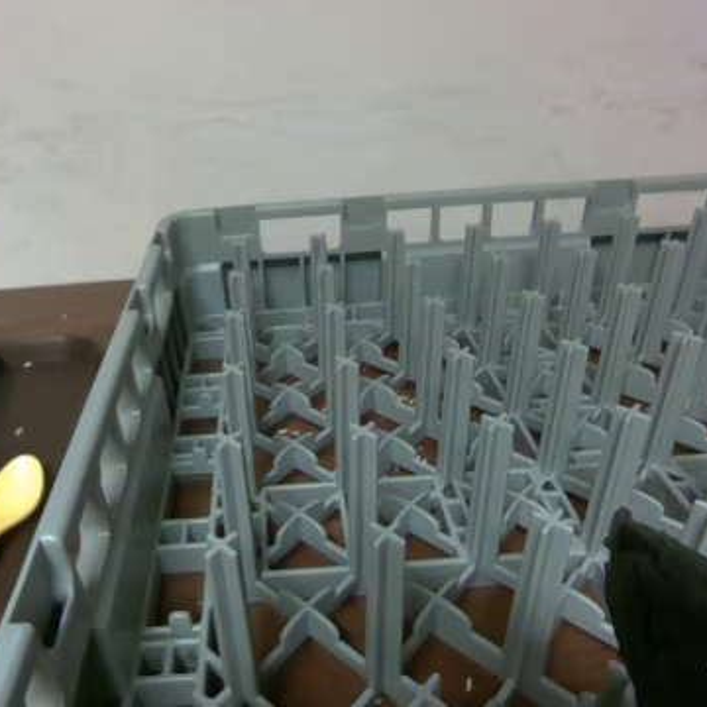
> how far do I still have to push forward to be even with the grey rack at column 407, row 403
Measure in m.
0.281 m
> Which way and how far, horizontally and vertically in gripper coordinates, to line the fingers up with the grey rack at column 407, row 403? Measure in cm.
7.8 cm right, 12.6 cm down
